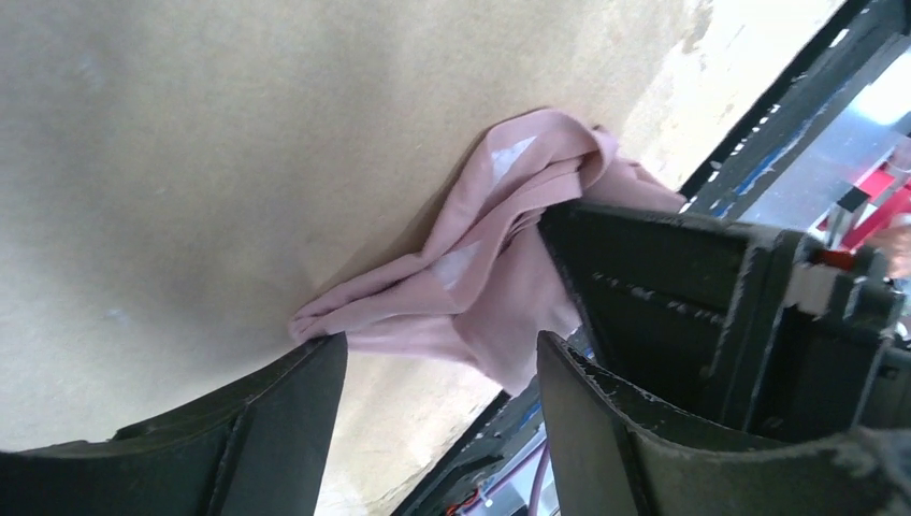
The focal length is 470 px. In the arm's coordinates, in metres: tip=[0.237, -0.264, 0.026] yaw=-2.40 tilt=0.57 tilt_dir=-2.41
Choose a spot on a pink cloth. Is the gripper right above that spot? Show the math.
Pink cloth: pixel (457, 303)
Spot straight below the gripper: (424, 317)
Gap right in the picture ~ 0.010 m
Gap up in the picture ~ 0.006 m
Picture right, in the arm's axes = (cos(yaw), sin(yaw)) = (cos(-2.40), sin(-2.40)) = (-0.737, -0.675)
Picture up, in the arm's axes = (-sin(yaw), cos(yaw)) = (0.675, -0.737)
Move = gap right * picture right + gap up * picture up = 0.010 * (-0.737, -0.675) + 0.006 * (0.675, -0.737) = (-0.003, -0.011) m
New position = tip + move = (0.237, -0.264) + (-0.003, -0.011) = (0.234, -0.275) m
Distance to move = sqrt((-0.003)**2 + (-0.011)**2) = 0.011 m
Lined up (within 0.02 m)? 0.011 < 0.02, so yes
